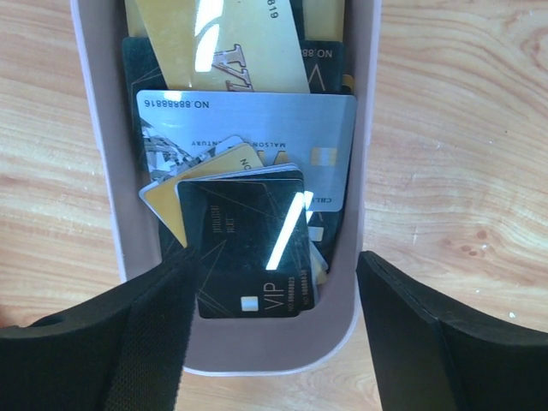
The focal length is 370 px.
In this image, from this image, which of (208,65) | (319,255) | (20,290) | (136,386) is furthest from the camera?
(20,290)

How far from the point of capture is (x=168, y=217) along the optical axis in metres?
0.156

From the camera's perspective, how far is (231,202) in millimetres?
152

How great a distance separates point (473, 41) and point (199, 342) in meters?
0.183

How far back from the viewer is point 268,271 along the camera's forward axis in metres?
0.160

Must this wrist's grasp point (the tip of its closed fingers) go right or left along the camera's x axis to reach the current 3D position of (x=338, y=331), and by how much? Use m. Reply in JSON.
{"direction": "right", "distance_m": 0.025}

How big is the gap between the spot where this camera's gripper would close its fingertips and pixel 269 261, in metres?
0.011

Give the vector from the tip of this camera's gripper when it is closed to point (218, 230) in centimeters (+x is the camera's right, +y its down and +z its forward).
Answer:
(-2.5, -0.9, 0.6)

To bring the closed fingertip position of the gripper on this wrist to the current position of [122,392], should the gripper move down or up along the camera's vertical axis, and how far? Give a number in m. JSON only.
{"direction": "down", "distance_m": 0.019}

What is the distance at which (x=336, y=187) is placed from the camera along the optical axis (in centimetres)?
15.0

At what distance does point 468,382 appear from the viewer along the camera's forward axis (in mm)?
61

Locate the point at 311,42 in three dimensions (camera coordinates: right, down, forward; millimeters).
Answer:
(14, -60, 136)

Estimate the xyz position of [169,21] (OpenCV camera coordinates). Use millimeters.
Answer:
(-37, -66, 133)

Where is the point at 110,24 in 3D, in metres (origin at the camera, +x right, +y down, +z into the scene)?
(-0.063, -0.070, 0.144)

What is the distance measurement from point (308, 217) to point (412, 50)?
89mm

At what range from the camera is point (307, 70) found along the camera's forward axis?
5.51 inches

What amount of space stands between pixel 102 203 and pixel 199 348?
8.8cm

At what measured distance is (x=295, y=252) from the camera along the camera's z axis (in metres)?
0.156

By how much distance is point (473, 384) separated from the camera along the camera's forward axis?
0.060 m

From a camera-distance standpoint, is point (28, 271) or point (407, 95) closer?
point (407, 95)

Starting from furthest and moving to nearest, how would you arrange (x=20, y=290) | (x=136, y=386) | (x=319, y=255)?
(x=20, y=290)
(x=319, y=255)
(x=136, y=386)

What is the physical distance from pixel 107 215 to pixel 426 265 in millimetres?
173

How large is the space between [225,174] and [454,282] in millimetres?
143

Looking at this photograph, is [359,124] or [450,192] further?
[450,192]

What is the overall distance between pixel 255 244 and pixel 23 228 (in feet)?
0.427

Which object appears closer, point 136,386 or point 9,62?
point 136,386

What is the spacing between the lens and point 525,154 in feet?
0.590
